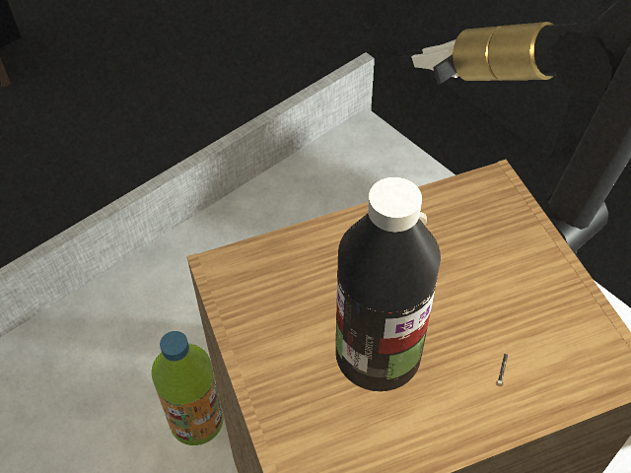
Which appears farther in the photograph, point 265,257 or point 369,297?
point 265,257

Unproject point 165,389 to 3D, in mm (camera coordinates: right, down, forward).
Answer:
(-168, 171, 892)

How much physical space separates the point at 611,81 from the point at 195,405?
579 millimetres

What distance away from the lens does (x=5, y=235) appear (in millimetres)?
2381

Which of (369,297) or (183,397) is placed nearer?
(369,297)

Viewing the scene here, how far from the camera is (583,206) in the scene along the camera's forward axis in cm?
96.7

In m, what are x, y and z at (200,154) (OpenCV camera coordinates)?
(-0.167, -0.120, 1.167)

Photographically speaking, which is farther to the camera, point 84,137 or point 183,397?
point 84,137

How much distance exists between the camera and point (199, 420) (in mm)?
949

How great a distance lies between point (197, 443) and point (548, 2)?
1.71 meters

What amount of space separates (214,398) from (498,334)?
44.6 centimetres

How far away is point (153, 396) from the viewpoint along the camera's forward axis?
1041mm

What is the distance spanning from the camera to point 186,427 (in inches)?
37.66

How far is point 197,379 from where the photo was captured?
893 millimetres

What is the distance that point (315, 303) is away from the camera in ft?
2.04

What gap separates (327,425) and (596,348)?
8.27 inches

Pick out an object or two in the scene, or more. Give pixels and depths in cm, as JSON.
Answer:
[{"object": "bottle", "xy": [187, 390], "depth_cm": 89.1}]

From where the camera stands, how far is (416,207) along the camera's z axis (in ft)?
1.47
